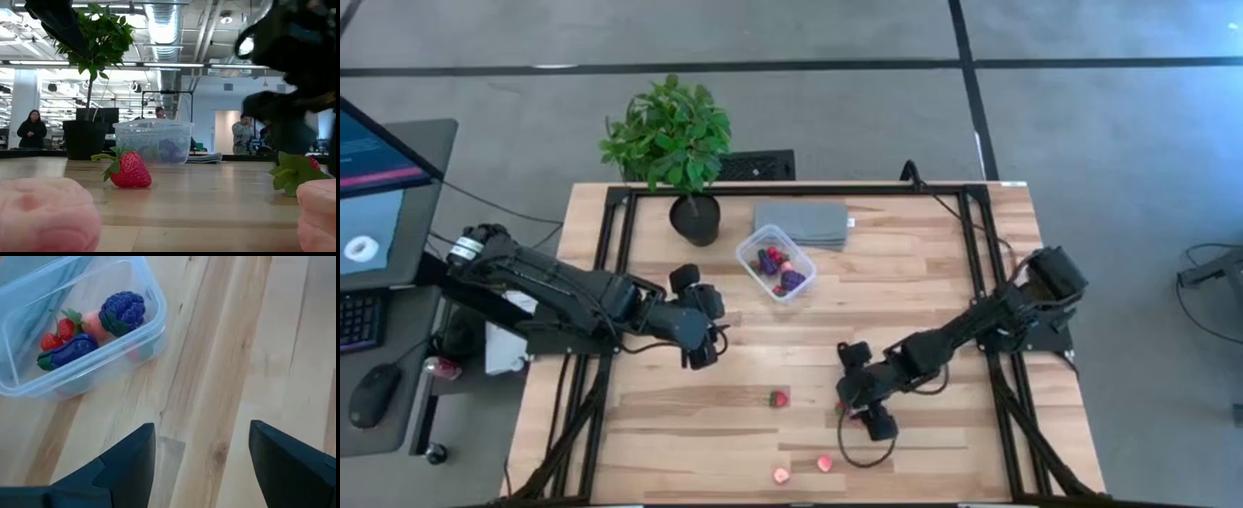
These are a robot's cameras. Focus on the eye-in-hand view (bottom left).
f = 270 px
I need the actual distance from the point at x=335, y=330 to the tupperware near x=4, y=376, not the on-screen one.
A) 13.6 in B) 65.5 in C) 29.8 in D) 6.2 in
A
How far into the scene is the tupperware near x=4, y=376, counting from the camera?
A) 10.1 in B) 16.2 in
A
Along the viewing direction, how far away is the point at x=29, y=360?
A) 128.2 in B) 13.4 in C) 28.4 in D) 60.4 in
B
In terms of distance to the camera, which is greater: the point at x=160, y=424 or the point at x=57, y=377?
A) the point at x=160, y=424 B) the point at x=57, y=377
A
